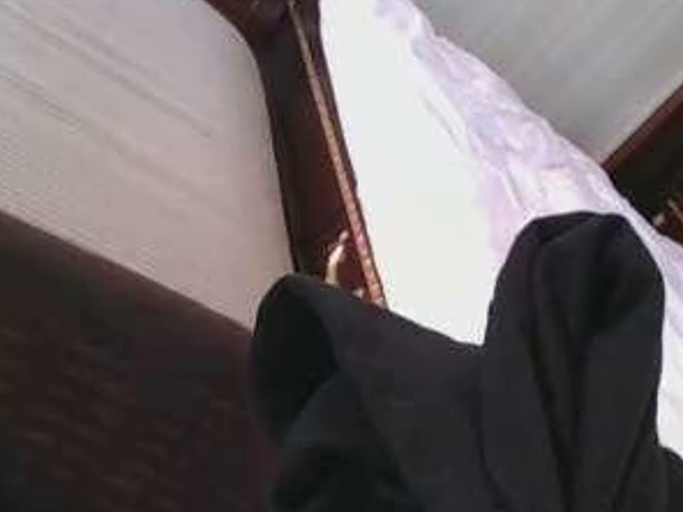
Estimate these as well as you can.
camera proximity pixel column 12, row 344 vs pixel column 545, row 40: Pixel column 12, row 344.
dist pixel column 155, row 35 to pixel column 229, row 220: 32.4 cm.
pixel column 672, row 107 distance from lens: 376.7 cm.
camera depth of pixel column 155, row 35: 115.0 cm.
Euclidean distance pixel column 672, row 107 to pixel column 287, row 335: 385.1 cm.
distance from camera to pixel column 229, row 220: 94.1 cm.
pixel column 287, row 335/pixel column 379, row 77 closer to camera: Pixel column 287, row 335.
